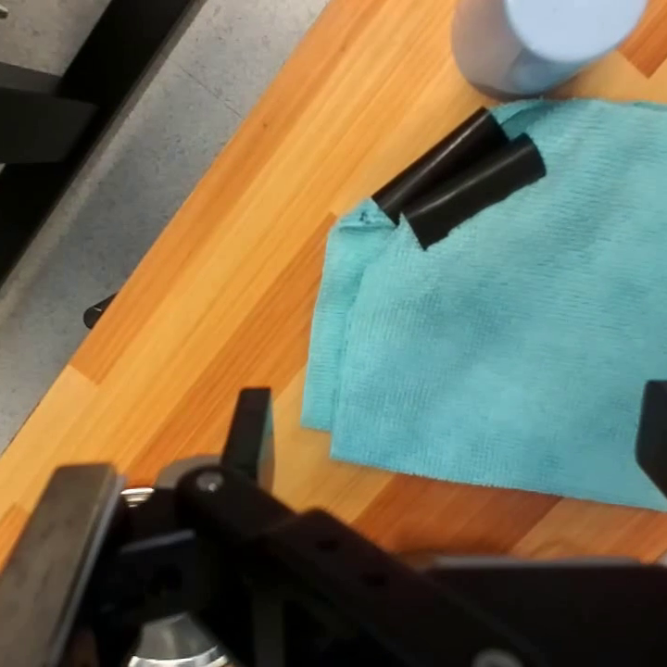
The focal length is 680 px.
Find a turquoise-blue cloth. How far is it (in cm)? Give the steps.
Pixel: (495, 336)
Opposite edges: (514, 487), (577, 100)
Size in pixels = √((577 − 514)² + (487 − 100)²) = 392 px
Real size ≈ 15.4 cm
Distance from the camera = focal length × real size ÷ size in pixels = 680 × 15.4 ÷ 392 = 26.7 cm
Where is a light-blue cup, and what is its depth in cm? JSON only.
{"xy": [527, 43], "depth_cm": 20.3}
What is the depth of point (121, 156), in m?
0.85
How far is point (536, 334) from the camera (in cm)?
27.3
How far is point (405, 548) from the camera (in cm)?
31.0
